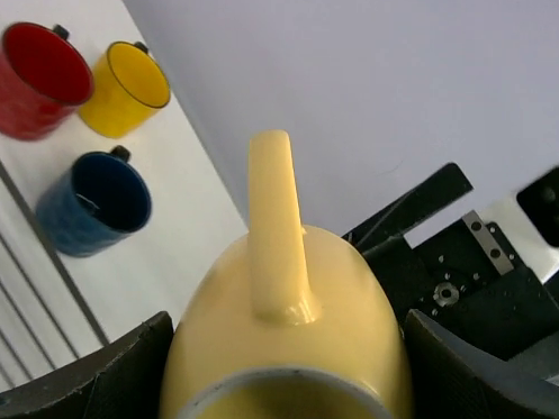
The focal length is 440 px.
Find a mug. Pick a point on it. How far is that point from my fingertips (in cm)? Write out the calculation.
Where the fingertips would meet: at (287, 321), depth ≈ 14.9 cm
Mug: at (286, 376), depth ≈ 9.2 cm
Forward = object depth - fingertip depth = 9.2 - 14.9 = -5.7 cm
Right of the fingertips ≈ 0.0 cm
Down from the fingertips ≈ 0.5 cm
Distance = √(forward² + right² + down²) = √((-5.7)² + 0.0² + 0.5²) = 5.7 cm
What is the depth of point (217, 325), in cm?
10.5
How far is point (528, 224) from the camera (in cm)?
26.2
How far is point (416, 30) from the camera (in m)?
0.60
